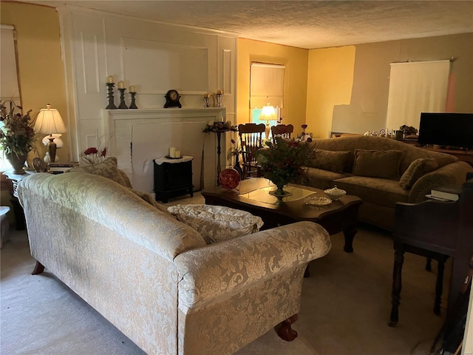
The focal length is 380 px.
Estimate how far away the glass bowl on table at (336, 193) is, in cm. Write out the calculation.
Edges: (331, 200), (344, 189)
True span ≈ 14.8 cm
Span in the image = √((344 - 331)² + (200 - 189)²) = 17 px
Depth = focal length · true span / span in the image = 380 · 14.8 / 17 = 330.8 cm
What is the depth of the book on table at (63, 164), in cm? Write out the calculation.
Edges: (48, 164), (78, 164)
True span ≈ 31.7 cm
Span in the image = 78 - 48 = 30 px
Depth = focal length · true span / span in the image = 380 · 31.7 / 30 = 401.5 cm
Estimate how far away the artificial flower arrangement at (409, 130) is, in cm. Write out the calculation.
Edges: (399, 128), (417, 133)
True span ≈ 31.3 cm
Span in the image = √((417 - 399)² + (133 - 128)²) = 19 px
Depth = focal length · true span / span in the image = 380 · 31.3 / 19 = 626.0 cm
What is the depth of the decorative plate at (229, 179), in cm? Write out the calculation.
Edges: (229, 168), (229, 190)
True span ≈ 21.0 cm
Span in the image = 190 - 168 = 22 px
Depth = focal length · true span / span in the image = 380 · 21.0 / 22 = 362.7 cm
